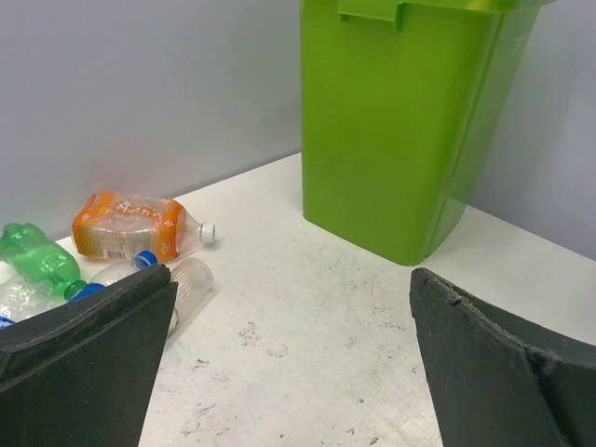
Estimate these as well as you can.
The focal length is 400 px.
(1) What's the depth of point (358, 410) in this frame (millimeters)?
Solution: I'd say 426 mm.
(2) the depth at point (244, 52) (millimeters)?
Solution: 739 mm.
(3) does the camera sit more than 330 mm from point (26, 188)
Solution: Yes
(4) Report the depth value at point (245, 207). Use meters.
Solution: About 0.748 m.
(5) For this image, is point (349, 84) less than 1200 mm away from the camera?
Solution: Yes
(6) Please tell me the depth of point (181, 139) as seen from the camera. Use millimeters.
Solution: That's 727 mm.
